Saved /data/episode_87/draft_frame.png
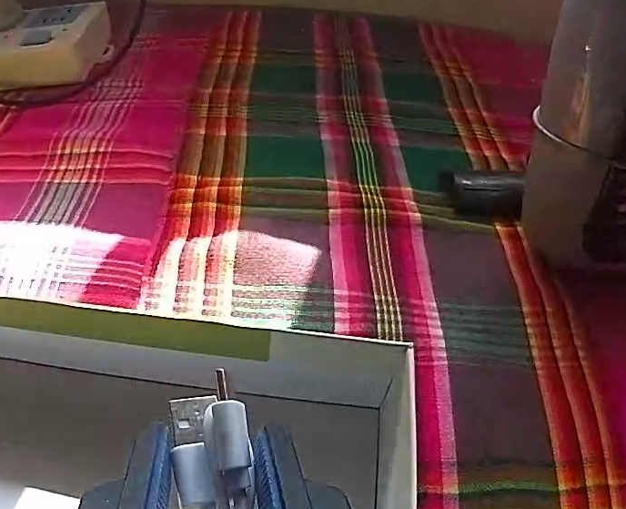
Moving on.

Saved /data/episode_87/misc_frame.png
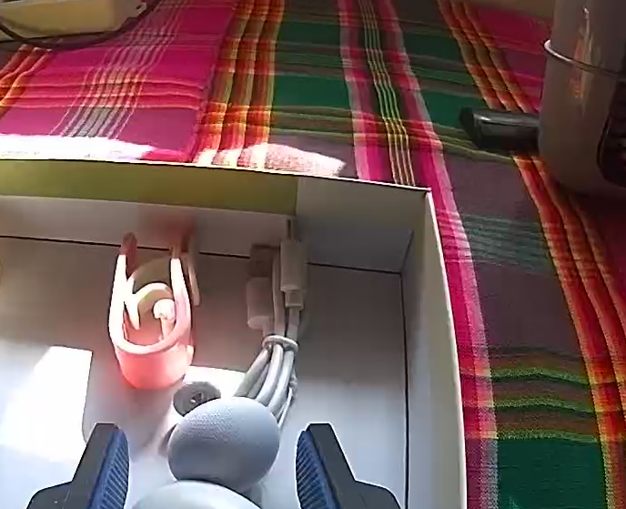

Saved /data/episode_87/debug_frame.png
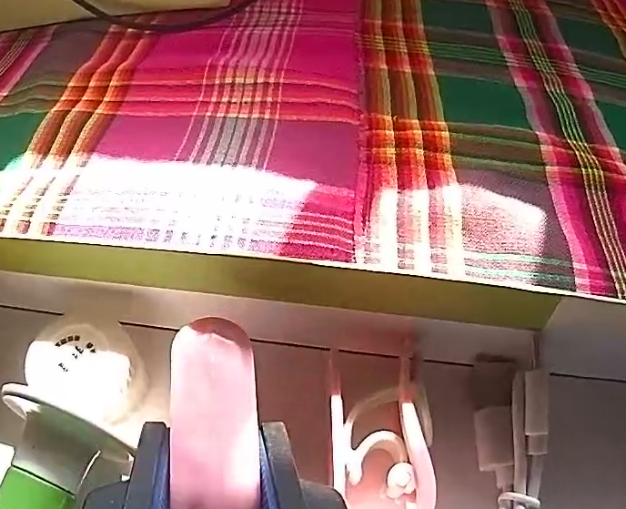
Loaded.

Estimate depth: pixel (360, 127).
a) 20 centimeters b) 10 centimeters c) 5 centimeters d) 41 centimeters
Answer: a) 20 centimeters
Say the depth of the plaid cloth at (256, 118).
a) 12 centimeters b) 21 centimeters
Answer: b) 21 centimeters
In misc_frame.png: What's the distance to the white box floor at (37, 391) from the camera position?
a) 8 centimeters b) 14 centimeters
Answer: b) 14 centimeters
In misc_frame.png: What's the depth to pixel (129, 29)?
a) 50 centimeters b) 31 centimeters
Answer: b) 31 centimeters
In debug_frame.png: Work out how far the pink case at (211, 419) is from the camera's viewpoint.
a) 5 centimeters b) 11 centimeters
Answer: b) 11 centimeters
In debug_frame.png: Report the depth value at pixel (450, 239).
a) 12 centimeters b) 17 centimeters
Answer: b) 17 centimeters
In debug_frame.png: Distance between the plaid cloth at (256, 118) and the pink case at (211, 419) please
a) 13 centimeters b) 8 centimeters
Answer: a) 13 centimeters
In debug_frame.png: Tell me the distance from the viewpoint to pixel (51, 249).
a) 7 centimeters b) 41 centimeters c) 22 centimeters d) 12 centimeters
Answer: d) 12 centimeters
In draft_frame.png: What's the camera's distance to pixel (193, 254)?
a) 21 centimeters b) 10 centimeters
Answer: a) 21 centimeters
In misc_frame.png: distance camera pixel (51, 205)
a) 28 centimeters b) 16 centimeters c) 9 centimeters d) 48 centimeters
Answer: b) 16 centimeters
